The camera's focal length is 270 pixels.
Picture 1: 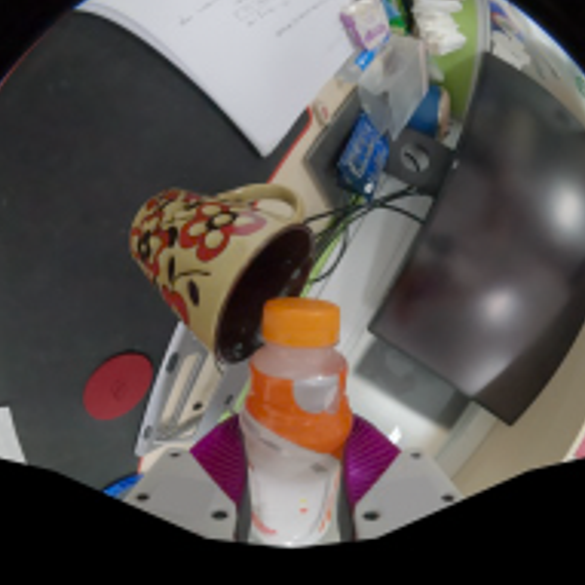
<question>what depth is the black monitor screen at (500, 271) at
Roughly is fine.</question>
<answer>0.28m.</answer>
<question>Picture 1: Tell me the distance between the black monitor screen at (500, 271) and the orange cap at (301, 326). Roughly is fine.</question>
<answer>0.34m.</answer>
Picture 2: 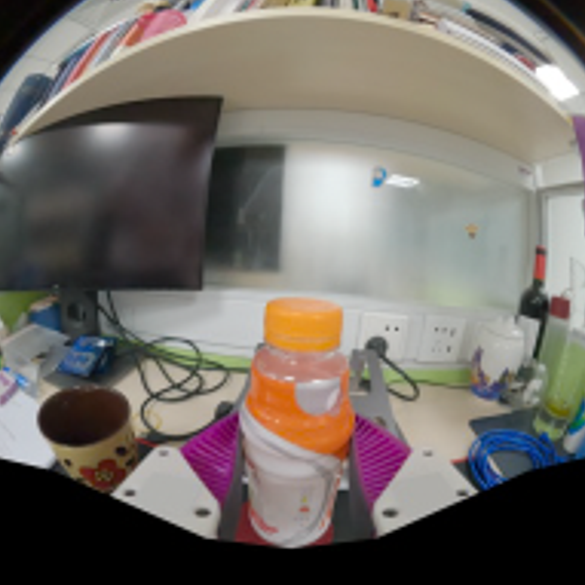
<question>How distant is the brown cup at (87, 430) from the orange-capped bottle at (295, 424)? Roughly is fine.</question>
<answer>0.22m.</answer>
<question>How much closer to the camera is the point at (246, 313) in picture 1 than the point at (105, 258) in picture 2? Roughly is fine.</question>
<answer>0.17m.</answer>
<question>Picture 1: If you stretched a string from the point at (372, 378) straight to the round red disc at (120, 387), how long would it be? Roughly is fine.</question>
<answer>0.38m.</answer>
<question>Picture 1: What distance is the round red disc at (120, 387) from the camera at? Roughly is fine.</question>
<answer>0.21m.</answer>
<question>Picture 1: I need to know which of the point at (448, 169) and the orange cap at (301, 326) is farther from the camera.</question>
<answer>The point at (448, 169).</answer>
